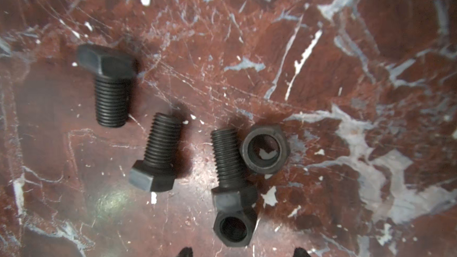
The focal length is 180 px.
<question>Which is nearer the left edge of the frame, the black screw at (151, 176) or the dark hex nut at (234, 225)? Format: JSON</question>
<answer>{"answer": "the black screw"}</answer>
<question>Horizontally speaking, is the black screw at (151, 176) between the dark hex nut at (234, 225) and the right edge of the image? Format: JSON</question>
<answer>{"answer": "no"}</answer>
